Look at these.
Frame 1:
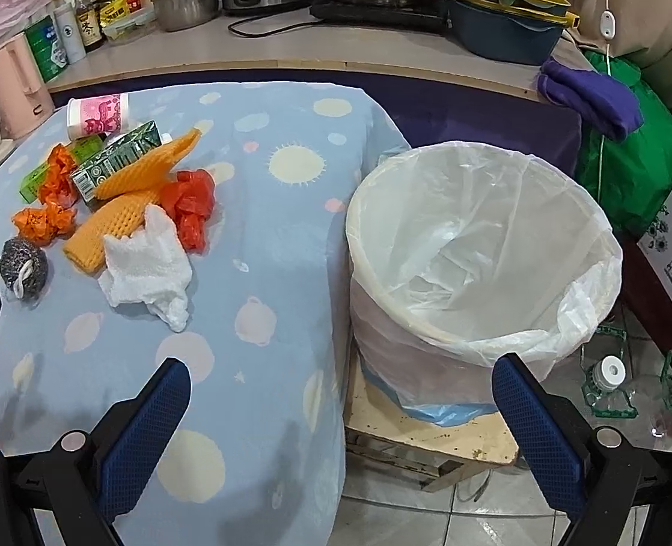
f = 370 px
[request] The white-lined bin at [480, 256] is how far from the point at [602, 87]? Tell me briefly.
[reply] 34.8 centimetres
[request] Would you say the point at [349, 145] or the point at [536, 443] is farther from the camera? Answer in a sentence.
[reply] The point at [349, 145] lies farther out.
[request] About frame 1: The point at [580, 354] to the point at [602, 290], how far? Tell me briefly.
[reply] approx 40.6 centimetres
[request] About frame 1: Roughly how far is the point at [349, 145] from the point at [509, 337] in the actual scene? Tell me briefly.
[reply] Estimated: 29.8 centimetres.
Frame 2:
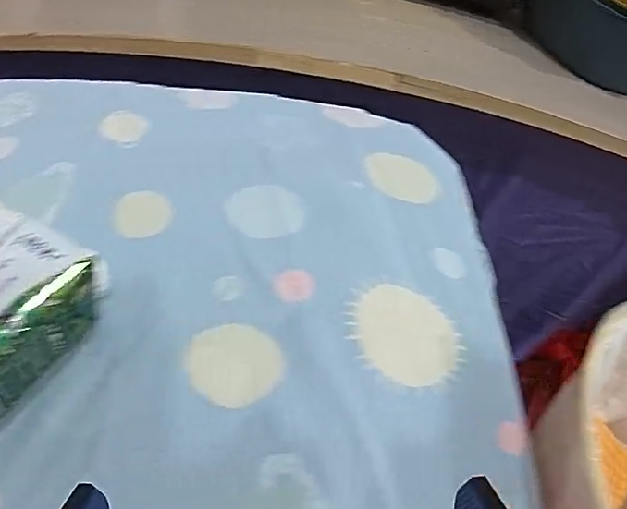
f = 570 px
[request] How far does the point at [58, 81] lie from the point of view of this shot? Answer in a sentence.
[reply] That's 40.6 centimetres.
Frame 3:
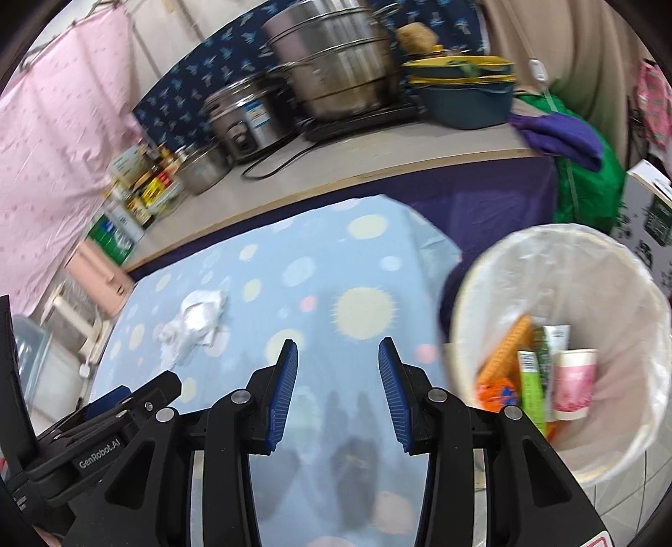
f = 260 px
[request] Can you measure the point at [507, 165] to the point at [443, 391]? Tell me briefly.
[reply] ~54.6 centimetres
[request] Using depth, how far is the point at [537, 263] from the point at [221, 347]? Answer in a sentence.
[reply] My estimate is 38.5 centimetres.
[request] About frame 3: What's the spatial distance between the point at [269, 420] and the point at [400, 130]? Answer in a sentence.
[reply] It's about 57.1 centimetres.
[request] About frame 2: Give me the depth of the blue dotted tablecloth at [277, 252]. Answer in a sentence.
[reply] That's 31.0 centimetres.
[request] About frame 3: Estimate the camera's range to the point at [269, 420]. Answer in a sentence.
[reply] Its depth is about 7.0 centimetres.
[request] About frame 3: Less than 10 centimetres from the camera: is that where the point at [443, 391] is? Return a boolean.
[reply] True
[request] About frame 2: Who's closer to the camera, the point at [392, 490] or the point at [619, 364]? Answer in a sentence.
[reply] The point at [392, 490] sits closer.
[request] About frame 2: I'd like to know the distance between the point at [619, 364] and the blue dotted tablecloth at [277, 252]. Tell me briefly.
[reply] Estimated: 24.4 centimetres.
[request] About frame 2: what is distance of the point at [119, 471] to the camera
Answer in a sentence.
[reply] I'd estimate 21.1 centimetres.
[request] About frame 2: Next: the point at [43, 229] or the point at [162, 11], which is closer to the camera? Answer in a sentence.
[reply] The point at [43, 229] is closer.
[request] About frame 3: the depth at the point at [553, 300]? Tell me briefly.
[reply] Maybe 25.2 centimetres.
